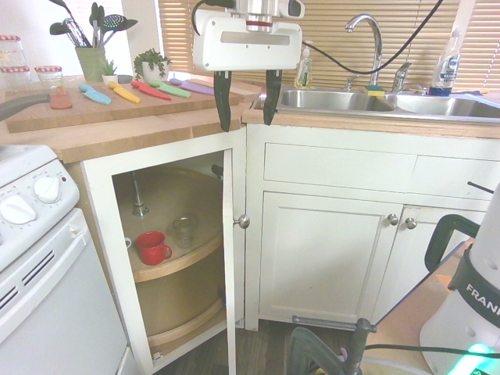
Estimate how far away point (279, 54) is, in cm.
51.5
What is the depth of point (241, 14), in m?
0.44
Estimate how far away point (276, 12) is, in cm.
45.6
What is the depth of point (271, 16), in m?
0.45
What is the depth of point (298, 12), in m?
0.49
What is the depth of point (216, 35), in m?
0.44
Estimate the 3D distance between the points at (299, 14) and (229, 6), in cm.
12.0
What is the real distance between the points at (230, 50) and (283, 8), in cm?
10.3
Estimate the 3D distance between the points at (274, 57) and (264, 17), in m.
0.07
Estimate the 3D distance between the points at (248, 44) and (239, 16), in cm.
4.1
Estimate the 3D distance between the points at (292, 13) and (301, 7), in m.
0.02
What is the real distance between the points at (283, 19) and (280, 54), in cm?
5.2
